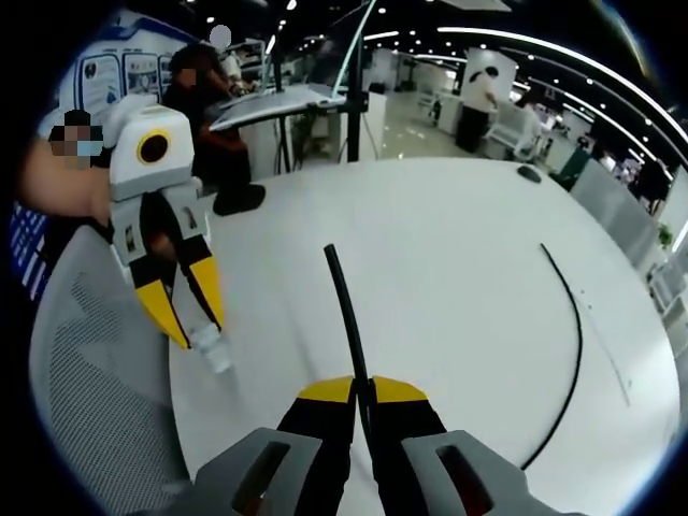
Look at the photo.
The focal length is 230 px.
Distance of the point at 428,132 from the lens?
around 320 centimetres
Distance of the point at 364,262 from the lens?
around 28 centimetres
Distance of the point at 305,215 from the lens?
around 33 centimetres
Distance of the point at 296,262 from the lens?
around 27 centimetres
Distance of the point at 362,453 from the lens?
around 14 centimetres
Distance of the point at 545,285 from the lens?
around 26 centimetres
